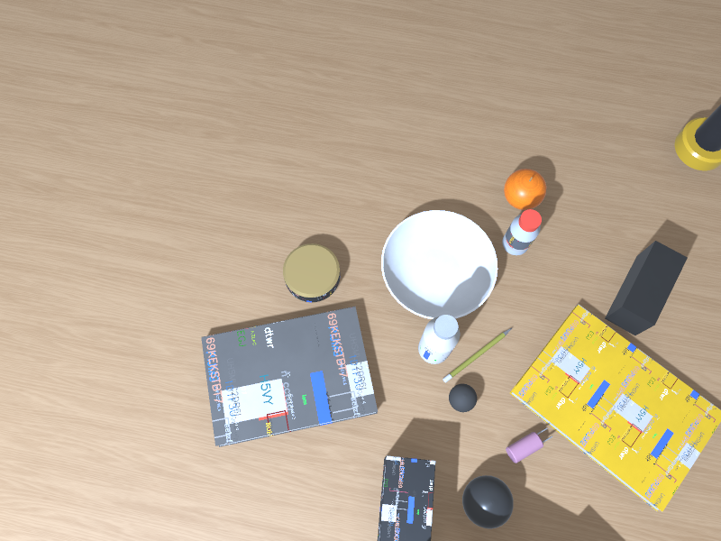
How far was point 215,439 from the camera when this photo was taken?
2.887 feet

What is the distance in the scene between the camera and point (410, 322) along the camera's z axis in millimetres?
960

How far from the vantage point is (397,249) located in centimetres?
98.0

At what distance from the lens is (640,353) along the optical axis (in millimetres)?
929

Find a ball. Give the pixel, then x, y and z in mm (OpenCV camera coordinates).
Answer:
(462,398), at (142, 177, 885)

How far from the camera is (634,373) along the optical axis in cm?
91.9

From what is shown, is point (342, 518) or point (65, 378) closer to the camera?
point (342, 518)

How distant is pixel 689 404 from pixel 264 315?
0.627m

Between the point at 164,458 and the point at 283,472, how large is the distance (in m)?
0.168

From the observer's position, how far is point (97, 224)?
3.308 feet

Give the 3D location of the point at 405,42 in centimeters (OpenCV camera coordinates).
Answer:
(7.8, -40.0, 112.2)

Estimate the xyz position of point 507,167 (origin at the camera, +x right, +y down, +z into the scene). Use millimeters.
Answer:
(241, -169, 1044)

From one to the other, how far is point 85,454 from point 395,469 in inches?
17.26

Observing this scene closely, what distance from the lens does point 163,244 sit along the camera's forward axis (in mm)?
998

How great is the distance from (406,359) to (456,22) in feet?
2.009

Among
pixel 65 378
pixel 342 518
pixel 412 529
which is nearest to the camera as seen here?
pixel 412 529

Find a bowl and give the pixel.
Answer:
(439, 264)

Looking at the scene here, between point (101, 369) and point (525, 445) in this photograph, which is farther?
point (101, 369)

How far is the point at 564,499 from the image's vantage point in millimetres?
880
